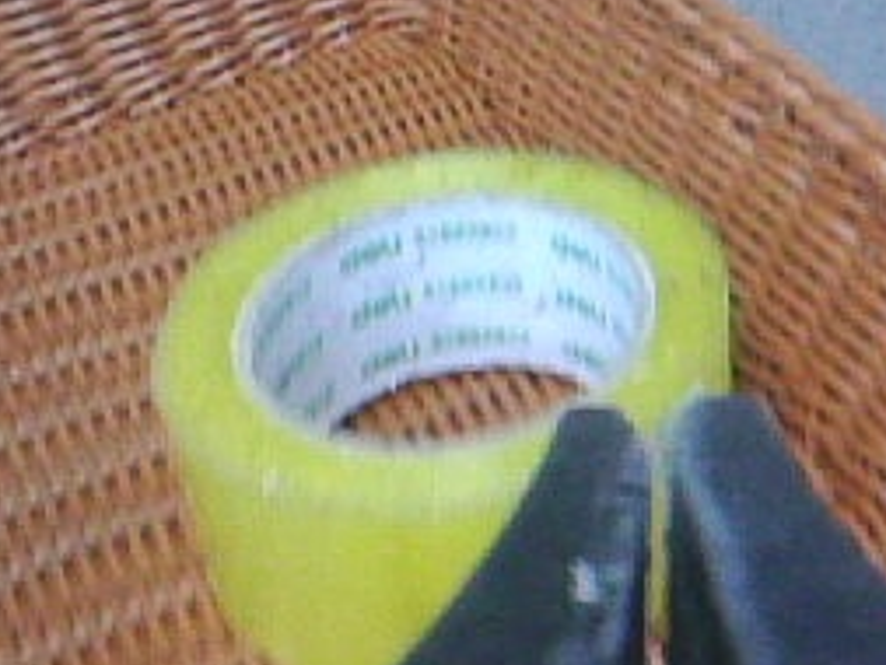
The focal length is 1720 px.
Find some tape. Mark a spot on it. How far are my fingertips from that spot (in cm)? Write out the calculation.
Where the fingertips would meet: at (640, 609), depth: about 11.6 cm
Tape: at (414, 267), depth: about 36.4 cm
Ahead = object depth - fingertip depth = 36.4 - 11.6 = 24.8 cm
Right of the fingertips: about -4.9 cm
Down from the fingertips: about -0.2 cm
Distance = sqrt(ahead^2 + right^2 + down^2) = sqrt(24.8^2 + (-4.9)^2 + (-0.2)^2) = 25.3 cm
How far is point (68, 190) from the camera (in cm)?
45.1
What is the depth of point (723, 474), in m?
0.10
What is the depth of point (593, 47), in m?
0.44
